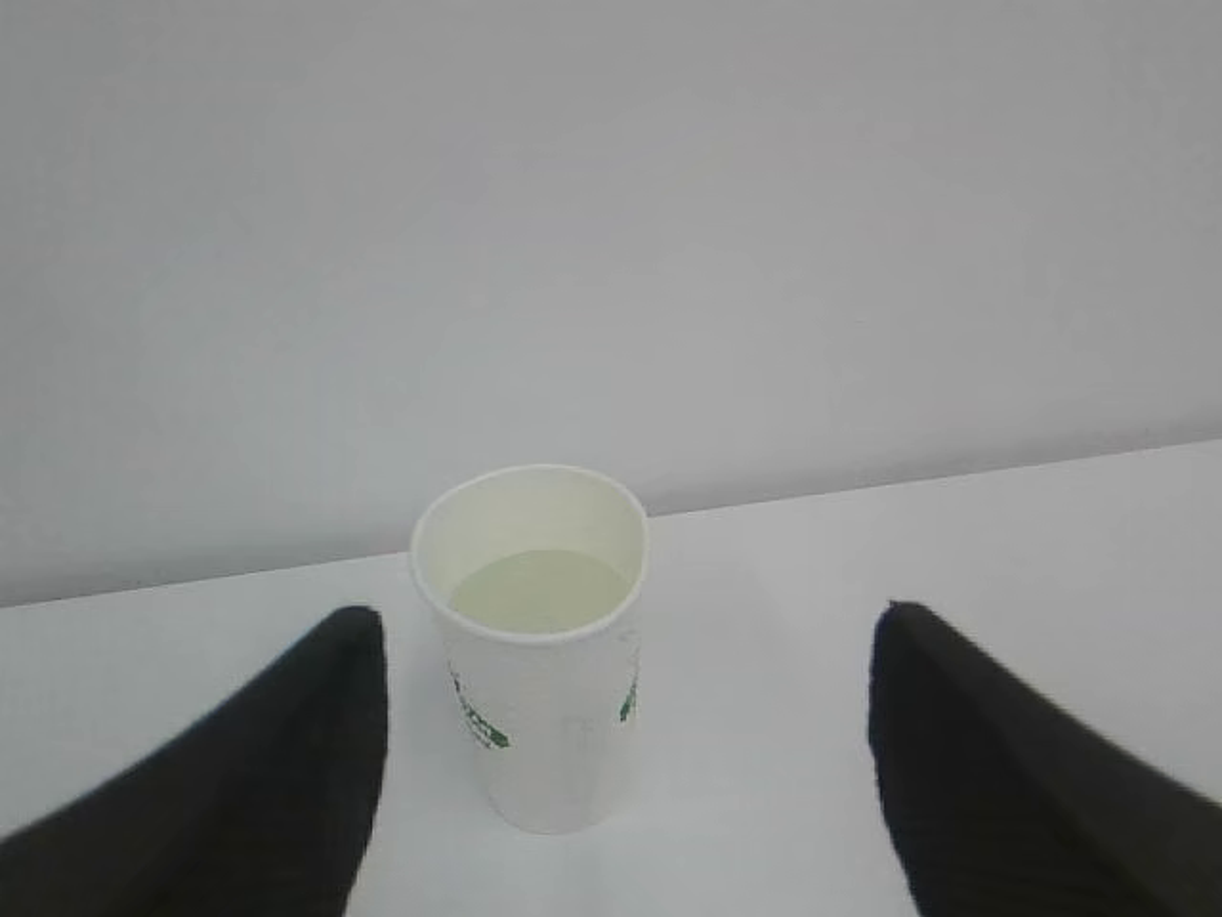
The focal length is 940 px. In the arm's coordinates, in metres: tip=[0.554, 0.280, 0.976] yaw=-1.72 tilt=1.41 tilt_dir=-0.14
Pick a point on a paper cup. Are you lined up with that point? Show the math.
Paper cup: pixel (535, 660)
Going straight down, the gripper lands: below the image
Gap right in the image ≈ -0.027 m
Gap up in the image ≈ 0.120 m
Image right, in the arm's axes = (cos(yaw), sin(yaw)) = (cos(-1.72), sin(-1.72)) = (-0.149, -0.989)
Image up, in the arm's axes = (-sin(yaw), cos(yaw)) = (0.989, -0.149)
Move = gap right × image right + gap up × image up = -0.027 × (-0.149, -0.989) + 0.120 × (0.989, -0.149) = (0.123, 0.009) m
Goal = tip + move = (0.554, 0.280) + (0.123, 0.009) = (0.677, 0.289) m
Length of the move = √(0.123² + 0.009²) = 0.123 m
Lined up (within 0.02 m)? 0.123 ≥ 0.02, so no
